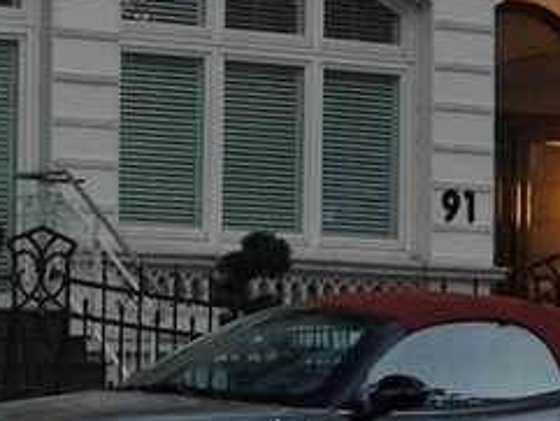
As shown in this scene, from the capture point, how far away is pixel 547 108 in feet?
86.7

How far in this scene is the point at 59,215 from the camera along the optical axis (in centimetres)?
2083

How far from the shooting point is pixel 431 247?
22811mm

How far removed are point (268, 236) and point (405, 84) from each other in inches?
114

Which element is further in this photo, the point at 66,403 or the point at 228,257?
the point at 228,257

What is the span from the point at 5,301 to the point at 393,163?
13.0 ft

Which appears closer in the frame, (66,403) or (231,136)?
(66,403)

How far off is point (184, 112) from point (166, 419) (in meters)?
10.4

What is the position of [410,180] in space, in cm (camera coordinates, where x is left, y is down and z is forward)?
(-105, -24, 2303)

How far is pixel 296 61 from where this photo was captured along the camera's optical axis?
22.6 meters

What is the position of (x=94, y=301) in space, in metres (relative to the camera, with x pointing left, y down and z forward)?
(1.34, 0.66, 20.51)

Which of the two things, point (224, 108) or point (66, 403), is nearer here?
point (66, 403)

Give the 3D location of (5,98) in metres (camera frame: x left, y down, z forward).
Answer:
(2.05, -0.84, 21.21)

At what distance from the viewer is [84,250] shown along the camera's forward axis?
20.8 metres

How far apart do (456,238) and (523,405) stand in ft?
33.8

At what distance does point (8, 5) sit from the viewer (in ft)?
69.5

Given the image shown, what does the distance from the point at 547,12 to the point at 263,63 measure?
177 inches

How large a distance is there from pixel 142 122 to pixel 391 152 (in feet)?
7.60

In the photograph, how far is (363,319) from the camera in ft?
41.8

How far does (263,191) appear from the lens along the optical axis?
22.4m

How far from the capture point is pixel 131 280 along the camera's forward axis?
20.6 m
